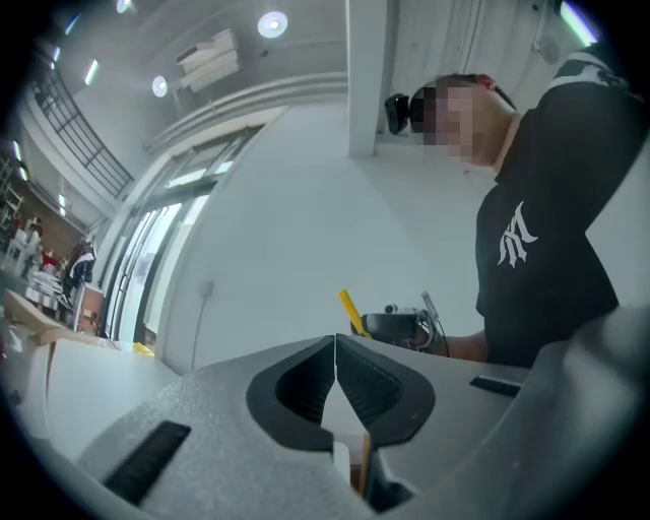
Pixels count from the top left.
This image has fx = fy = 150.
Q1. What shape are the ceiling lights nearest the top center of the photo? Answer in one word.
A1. Round

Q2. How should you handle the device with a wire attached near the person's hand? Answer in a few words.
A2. Gently, without tugging the wire.

Q3. What's the distance from my viewpoint to the point at column 464, row 285?
A3. In camera coordinates, the point at column 464, row 285 has a depth of 28.3 inches.

Q4. depth of the white wall at column 285, row 204
A4. By my estimate, the white wall at column 285, row 204 is 41.2 inches from the camera.

Q5. Please report the distance between the lens and the point at column 246, row 159.
A5. By my estimate, the point at column 246, row 159 is 55.4 inches from the camera.

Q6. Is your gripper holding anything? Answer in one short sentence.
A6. No clearly identifiable object is held between the gripper's dark jaws.

